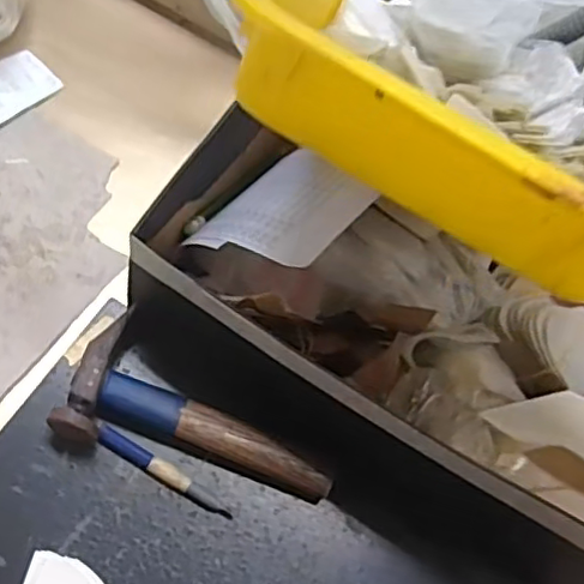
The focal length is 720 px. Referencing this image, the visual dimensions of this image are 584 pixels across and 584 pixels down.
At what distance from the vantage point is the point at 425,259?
0.448 metres

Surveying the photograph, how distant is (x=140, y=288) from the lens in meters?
0.428

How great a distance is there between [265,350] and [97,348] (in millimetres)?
102

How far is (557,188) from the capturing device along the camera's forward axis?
0.265 metres

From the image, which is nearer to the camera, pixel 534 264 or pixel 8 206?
pixel 534 264

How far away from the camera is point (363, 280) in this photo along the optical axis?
16.74 inches

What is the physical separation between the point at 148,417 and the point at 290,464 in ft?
0.277

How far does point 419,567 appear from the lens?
1.346ft

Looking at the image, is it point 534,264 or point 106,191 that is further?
point 106,191

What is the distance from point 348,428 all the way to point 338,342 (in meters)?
0.051

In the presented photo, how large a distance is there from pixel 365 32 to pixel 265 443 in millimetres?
232

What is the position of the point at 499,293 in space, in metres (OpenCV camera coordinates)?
(0.116, 0.003, 0.451)

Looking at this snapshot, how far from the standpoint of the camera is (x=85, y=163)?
0.523 meters

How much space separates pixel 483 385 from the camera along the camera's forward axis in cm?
42.8

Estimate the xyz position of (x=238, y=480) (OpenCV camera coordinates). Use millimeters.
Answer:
(-32, 109, 408)

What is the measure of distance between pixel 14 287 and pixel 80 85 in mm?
188

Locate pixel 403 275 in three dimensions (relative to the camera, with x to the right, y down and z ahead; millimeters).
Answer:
(61, -8, 440)

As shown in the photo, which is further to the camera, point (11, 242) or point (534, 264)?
point (11, 242)

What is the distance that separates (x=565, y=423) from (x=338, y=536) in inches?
5.46

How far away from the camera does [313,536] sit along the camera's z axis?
40.3 cm

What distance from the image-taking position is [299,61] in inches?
11.07
